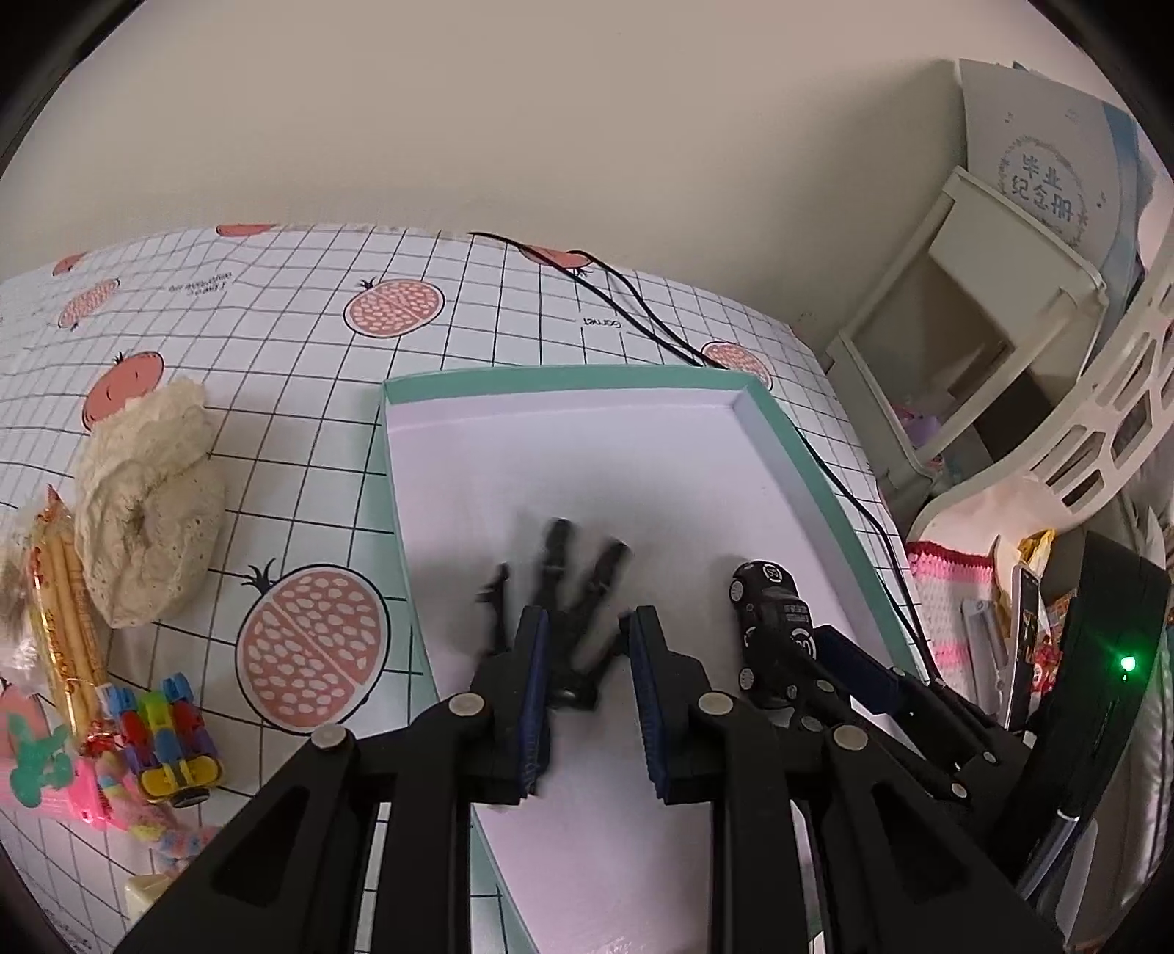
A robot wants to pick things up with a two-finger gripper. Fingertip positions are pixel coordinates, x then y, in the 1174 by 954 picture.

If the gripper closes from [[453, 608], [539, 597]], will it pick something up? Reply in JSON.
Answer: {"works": true}

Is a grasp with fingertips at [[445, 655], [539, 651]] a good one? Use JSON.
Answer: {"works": false, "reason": "slips"}

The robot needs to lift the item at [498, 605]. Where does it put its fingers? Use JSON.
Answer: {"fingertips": [[456, 607], [534, 606]]}

